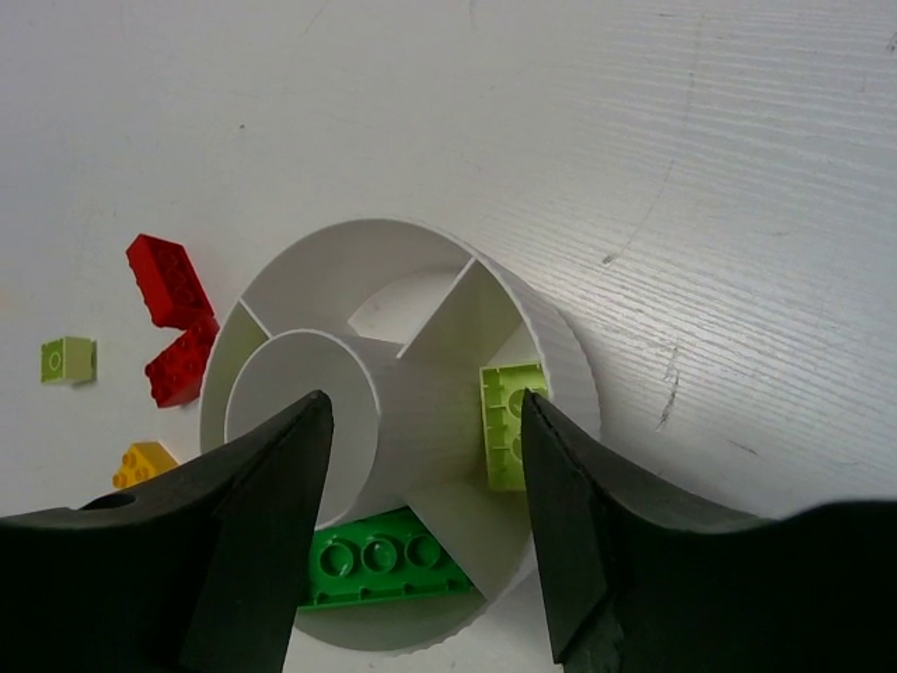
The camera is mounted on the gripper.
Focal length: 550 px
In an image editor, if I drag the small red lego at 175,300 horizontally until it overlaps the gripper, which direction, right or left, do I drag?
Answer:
right
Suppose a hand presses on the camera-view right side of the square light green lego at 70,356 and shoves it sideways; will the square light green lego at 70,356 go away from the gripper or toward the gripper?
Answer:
away from the gripper
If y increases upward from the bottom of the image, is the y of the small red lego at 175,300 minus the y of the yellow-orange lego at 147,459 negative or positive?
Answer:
positive
